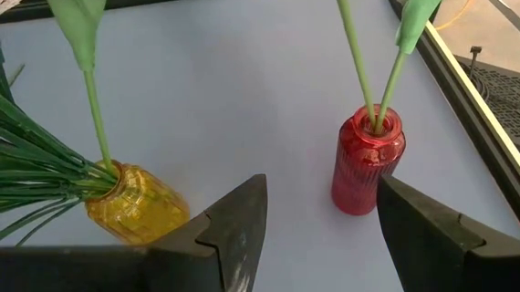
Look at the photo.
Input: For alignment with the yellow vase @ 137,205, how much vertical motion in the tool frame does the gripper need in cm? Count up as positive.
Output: -7.5
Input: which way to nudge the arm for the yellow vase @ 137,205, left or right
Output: left
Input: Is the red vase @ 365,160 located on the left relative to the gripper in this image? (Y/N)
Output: N.
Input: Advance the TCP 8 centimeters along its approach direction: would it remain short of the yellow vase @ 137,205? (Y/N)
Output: Y.
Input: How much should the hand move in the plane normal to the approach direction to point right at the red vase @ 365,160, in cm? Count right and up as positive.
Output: 4.2, -3.7
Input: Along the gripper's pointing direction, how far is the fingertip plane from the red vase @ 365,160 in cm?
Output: 10.8
